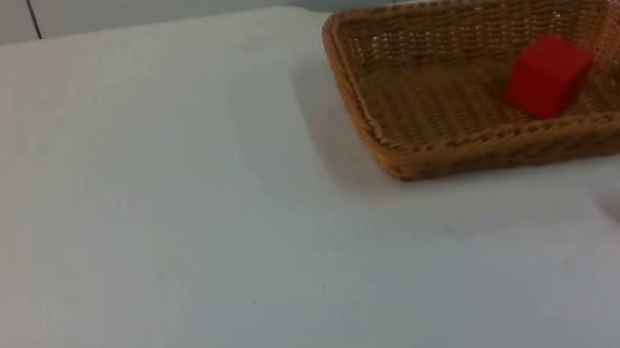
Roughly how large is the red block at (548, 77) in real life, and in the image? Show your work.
Physical span ~ 6.5 cm
Opposite edges: (515, 62), (580, 92)
Span in pixels = sqrt((580 - 515)**2 + (92 - 62)**2) = 72 px
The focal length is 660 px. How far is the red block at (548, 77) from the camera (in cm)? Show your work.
Distance from the camera = focal length * physical span / span in pixels = 660 * 6.5 / 72 = 59.6 cm
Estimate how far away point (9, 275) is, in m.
0.506
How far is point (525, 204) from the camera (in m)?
0.550
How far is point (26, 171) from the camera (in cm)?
58.2
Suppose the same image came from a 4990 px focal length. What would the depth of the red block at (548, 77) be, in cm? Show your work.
Distance from the camera = focal length * physical span / span in pixels = 4990 * 6.5 / 72 = 450.5 cm
